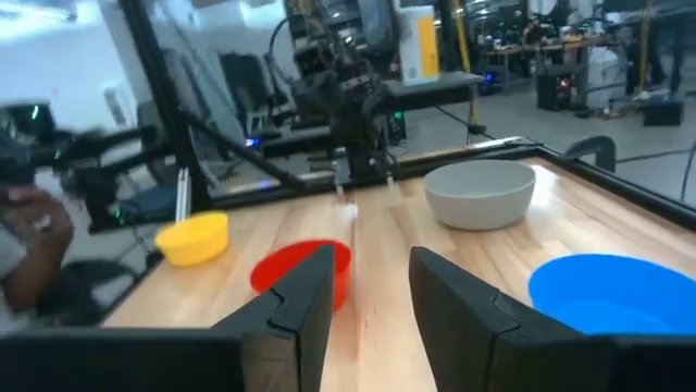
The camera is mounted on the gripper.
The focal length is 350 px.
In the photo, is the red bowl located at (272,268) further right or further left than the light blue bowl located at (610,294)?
left
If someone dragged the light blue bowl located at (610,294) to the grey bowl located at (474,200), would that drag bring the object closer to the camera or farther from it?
farther
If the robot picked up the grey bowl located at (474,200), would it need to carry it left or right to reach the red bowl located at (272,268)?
left
